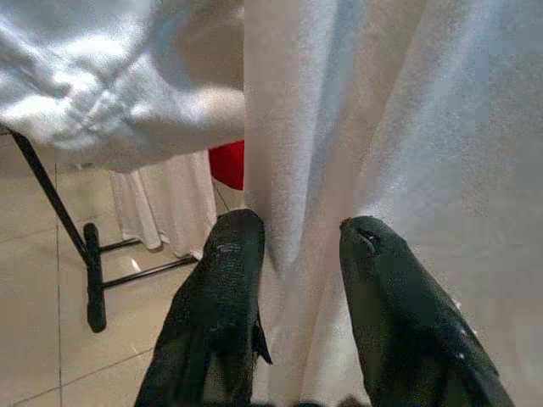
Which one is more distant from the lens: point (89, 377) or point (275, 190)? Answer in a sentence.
Of point (89, 377) and point (275, 190), the camera is farther from point (89, 377).
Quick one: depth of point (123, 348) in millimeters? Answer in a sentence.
The camera is separated from point (123, 348) by 824 mm.
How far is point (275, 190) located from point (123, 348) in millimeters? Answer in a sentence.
Point (275, 190) and point (123, 348) sit about 887 mm from each other.
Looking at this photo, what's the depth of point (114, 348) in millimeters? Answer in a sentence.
Point (114, 348) has a depth from the camera of 823 mm.
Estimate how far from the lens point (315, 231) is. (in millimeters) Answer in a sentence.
Point (315, 231) sits 100 mm from the camera.
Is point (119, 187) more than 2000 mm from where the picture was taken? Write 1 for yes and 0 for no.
0
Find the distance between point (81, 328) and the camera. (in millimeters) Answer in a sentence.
From the look of it, point (81, 328) is 851 mm from the camera.
